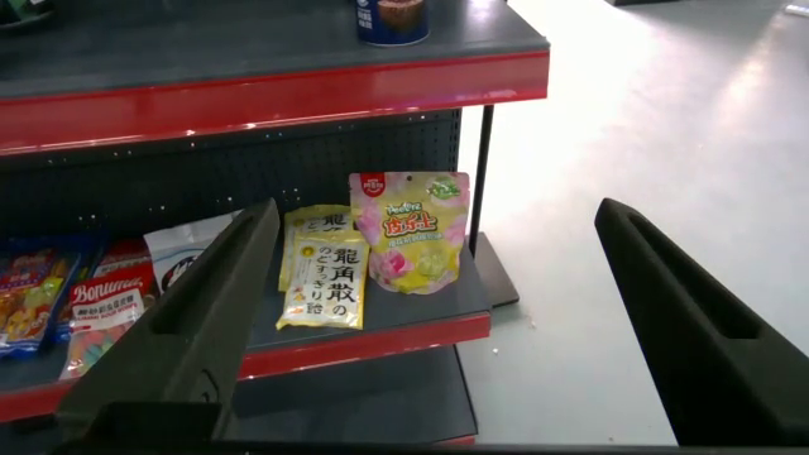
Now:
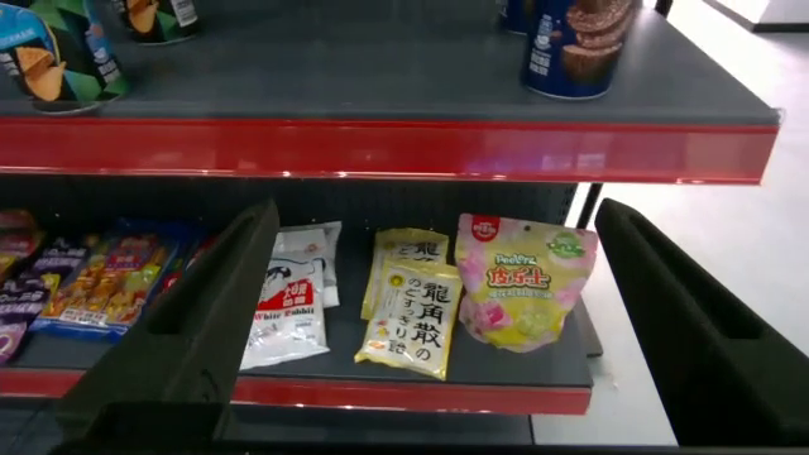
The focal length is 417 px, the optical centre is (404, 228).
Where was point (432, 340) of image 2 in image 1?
[347, 297]
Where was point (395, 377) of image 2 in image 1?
[315, 335]
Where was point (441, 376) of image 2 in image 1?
[358, 326]
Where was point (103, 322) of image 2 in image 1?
[3, 342]
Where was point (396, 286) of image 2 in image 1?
[307, 256]
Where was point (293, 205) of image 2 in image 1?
[198, 198]
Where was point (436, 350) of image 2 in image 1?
[351, 305]
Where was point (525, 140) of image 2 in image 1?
[361, 82]
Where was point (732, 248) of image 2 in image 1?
[615, 191]
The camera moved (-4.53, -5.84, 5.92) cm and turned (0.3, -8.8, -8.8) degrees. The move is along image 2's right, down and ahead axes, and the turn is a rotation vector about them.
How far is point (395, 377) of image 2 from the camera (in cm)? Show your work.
Match in image 1: (315, 335)
Lens distortion: small
With the camera's turn undone = (315, 335) rotated by (-0.3, 8.8, 8.8) degrees = (365, 325)
Shift in y = 325 - 377 = -52 px
Pixels from centre = 325 - 228 = 97 px
Depth = (focal length * move down - pixels from centre * move ahead) / shift = (417 * (-5.84) - 97 * 5.92) / (-52) = (-2435.28 - 574.24) / (-52) = -3009.52 / (-52) = 57.9 cm
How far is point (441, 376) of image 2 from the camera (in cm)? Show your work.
Match in image 1: (358, 326)
Lens distortion: small
With the camera's turn undone = (358, 326) rotated by (-0.3, 8.8, 8.8) degrees = (407, 324)
Shift in y = 324 - 376 = -52 px
Pixels from centre = 324 - 228 = 96 px
Depth = (focal length * move down - pixels from centre * move ahead) / shift = (417 * (-5.84) - 96 * 5.92) / (-52) = (-2435.28 - 568.32) / (-52) = -3003.6 / (-52) = 57.8 cm
